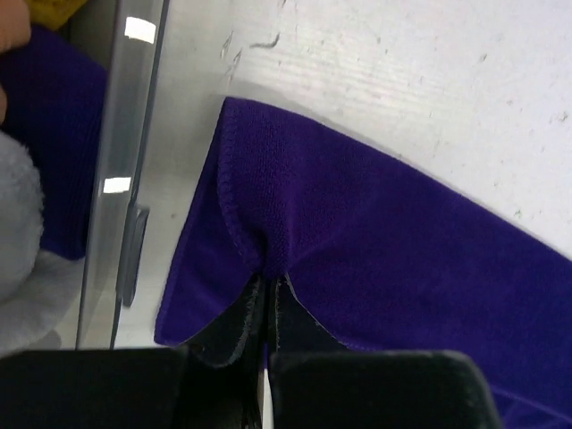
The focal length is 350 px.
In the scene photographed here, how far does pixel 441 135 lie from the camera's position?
0.215 meters

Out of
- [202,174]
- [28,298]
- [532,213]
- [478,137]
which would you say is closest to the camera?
[28,298]

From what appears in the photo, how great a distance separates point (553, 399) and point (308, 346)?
13.91 inches

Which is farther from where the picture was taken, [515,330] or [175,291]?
[515,330]

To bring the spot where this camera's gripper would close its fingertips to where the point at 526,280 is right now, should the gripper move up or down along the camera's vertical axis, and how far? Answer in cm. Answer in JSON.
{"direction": "down", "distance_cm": 2.3}

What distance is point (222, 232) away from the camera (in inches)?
7.92

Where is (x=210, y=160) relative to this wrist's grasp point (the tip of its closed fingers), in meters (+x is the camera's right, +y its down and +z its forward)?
(-0.037, -0.056, 0.045)

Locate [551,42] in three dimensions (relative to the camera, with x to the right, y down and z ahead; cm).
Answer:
(15.4, -10.4, 20.4)

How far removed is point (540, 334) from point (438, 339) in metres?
0.098

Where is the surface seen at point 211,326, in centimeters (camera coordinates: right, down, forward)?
(-2.0, 2.8, 8.8)

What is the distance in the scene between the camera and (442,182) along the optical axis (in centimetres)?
22.7

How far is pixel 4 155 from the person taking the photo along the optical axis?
110 millimetres

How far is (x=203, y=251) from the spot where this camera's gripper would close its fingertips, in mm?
76

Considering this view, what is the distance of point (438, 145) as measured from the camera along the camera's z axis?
0.217 m

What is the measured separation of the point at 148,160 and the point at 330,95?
0.353 ft

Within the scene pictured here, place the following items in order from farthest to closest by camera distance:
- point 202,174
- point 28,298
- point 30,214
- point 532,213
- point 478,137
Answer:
1. point 532,213
2. point 478,137
3. point 202,174
4. point 28,298
5. point 30,214

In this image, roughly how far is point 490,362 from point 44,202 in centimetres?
32.0

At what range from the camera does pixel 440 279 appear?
0.238m

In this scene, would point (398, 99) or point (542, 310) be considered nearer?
point (398, 99)

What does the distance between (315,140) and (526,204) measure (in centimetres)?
16.8

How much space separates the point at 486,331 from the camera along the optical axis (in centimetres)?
26.6

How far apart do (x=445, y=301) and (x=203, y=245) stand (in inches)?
6.76

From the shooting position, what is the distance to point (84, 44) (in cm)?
16.3

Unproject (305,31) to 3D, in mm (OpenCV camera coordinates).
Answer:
(7, -97, 181)

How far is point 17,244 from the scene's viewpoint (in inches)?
5.42

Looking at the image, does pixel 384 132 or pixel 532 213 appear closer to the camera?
pixel 384 132

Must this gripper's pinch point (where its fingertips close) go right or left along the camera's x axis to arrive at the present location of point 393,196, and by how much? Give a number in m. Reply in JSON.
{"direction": "right", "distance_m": 0.069}
